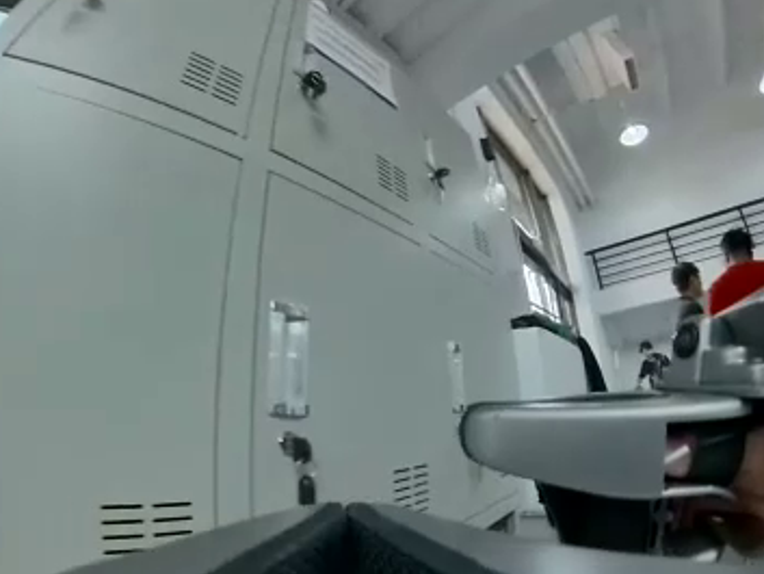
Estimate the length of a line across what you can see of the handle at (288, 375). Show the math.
Actual size ~ 10.9 cm
Edges: (287, 419), (290, 302)
Size in pixels = sqrt((290 - 287)**2 + (419 - 302)**2) = 117 px
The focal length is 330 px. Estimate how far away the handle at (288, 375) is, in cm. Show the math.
Distance from the camera = focal length * actual size / size in pixels = 330 * 10.9 / 117 = 30.7 cm
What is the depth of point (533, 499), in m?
0.572
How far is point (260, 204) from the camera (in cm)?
30.9
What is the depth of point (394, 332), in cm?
40.2
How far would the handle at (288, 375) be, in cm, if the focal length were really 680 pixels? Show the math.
Distance from the camera = focal length * actual size / size in pixels = 680 * 10.9 / 117 = 63.4 cm
